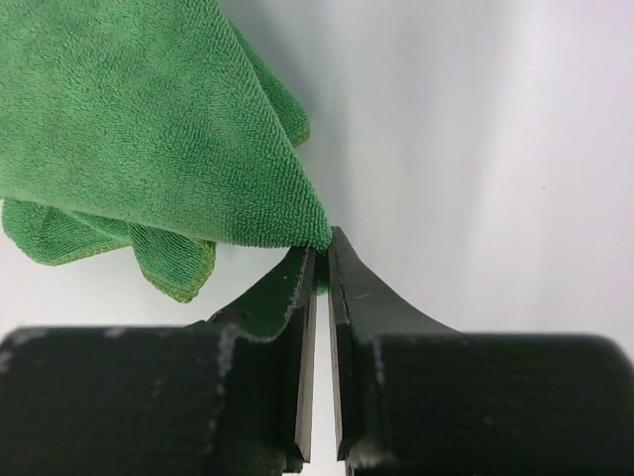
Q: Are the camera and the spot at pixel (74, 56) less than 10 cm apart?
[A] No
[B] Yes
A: A
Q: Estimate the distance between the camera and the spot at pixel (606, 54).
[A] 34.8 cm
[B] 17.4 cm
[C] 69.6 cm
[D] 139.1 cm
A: B
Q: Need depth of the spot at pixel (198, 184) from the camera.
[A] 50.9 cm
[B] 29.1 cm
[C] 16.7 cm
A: C
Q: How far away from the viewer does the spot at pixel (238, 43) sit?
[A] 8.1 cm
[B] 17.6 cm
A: B
